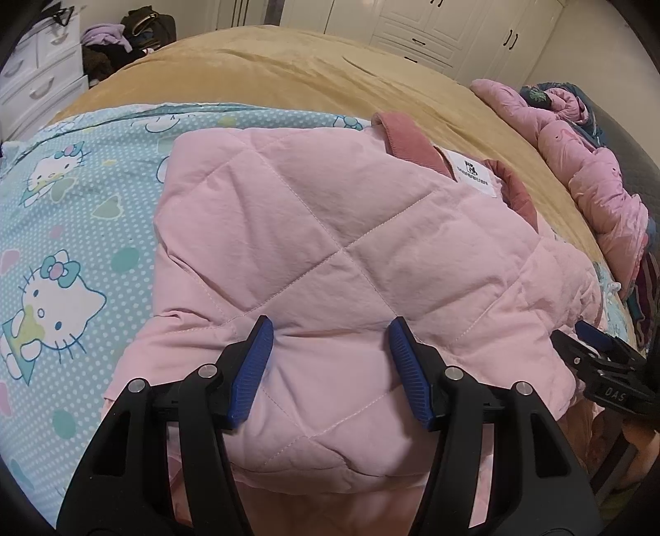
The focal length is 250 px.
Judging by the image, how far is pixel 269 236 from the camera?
0.368 feet

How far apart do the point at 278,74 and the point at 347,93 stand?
13.9 centimetres

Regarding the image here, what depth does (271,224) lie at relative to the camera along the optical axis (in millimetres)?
113

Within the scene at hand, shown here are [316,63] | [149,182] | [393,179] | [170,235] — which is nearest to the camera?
[170,235]

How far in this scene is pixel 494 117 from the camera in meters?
0.813

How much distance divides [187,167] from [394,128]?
176mm

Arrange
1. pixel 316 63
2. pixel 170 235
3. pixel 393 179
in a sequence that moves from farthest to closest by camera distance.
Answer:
pixel 316 63 > pixel 393 179 > pixel 170 235

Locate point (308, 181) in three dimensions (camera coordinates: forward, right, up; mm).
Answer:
(118, -10, 39)

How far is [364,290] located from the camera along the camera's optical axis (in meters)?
0.114

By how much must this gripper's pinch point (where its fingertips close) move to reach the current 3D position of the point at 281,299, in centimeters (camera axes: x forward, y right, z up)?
(-2.0, -2.1, 1.8)

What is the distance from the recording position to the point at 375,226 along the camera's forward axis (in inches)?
4.79

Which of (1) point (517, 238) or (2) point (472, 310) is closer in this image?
(2) point (472, 310)

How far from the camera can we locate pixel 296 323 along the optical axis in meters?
0.109

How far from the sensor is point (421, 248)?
0.398 feet

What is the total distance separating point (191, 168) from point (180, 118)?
15.8cm

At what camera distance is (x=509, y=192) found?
0.253 metres

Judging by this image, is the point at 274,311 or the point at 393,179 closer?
the point at 274,311

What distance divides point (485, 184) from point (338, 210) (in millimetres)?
225

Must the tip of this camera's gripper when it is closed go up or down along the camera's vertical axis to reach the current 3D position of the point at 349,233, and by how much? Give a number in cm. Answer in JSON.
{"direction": "up", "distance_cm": 4.9}

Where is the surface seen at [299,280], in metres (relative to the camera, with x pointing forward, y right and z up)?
(0.112, -0.014, -0.008)

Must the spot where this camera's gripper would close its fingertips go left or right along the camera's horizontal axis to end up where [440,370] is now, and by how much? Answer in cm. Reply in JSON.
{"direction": "right", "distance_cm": 4.0}

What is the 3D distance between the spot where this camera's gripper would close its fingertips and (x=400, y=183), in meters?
0.087

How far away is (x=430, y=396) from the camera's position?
0.234 ft

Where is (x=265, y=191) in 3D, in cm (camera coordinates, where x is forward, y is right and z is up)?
(11.3, -3.0, 3.3)

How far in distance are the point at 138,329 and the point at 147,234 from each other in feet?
0.225

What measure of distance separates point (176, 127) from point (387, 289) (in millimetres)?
248

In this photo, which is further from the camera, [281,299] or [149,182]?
[149,182]
